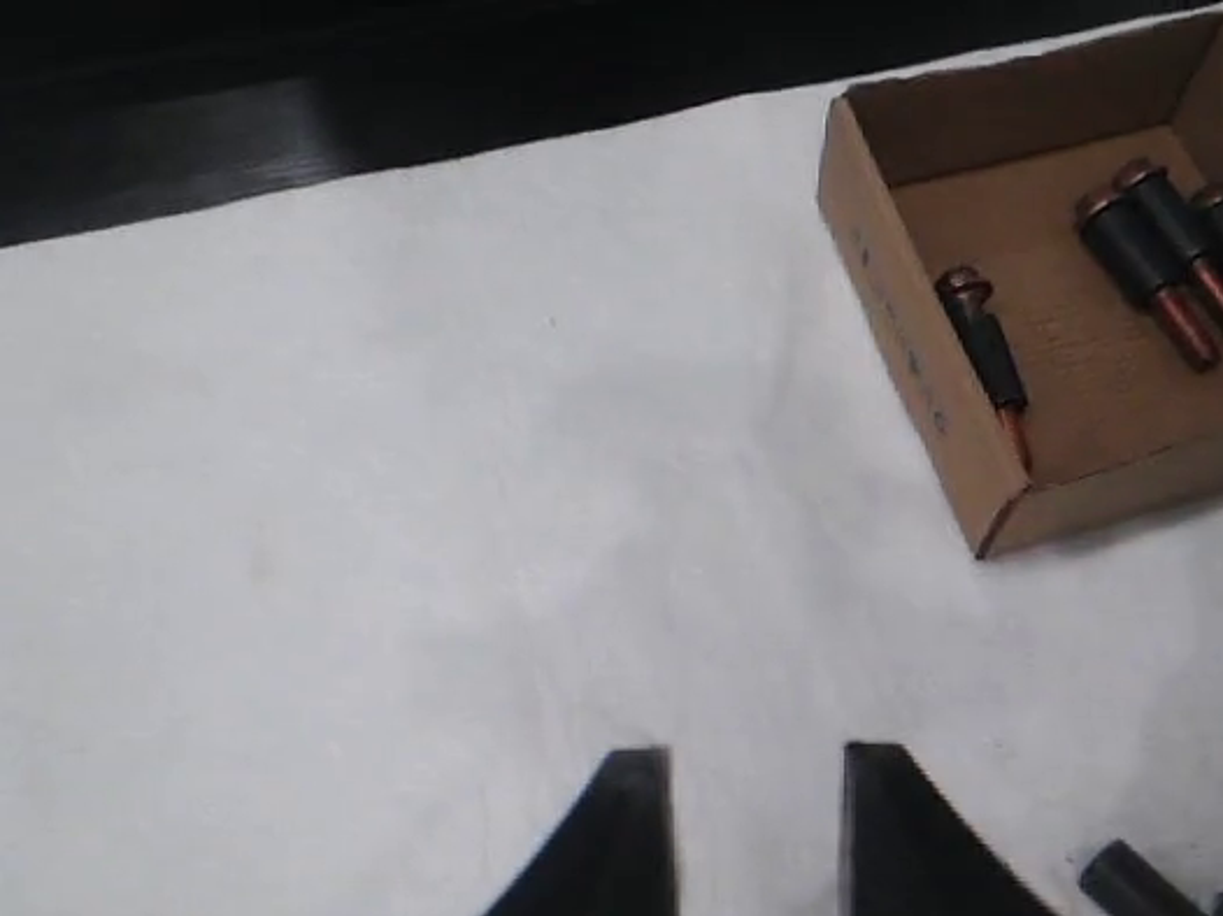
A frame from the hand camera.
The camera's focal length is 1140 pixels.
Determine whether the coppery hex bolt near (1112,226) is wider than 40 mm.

No

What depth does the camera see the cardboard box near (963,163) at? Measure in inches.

17.0 in

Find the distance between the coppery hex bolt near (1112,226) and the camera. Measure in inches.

16.3 in

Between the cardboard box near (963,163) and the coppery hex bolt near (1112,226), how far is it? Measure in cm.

6.0 cm

